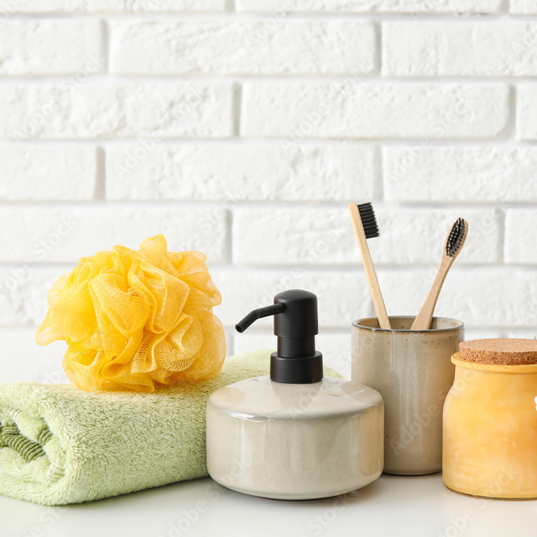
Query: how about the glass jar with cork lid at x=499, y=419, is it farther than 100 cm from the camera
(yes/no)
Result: No
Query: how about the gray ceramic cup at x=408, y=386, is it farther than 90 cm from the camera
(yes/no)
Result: No
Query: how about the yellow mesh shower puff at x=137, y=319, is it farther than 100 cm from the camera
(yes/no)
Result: No
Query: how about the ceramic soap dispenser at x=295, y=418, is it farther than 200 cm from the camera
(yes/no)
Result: No
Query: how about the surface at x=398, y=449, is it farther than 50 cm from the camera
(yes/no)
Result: Yes
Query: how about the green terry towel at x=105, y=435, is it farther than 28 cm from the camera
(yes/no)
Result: Yes
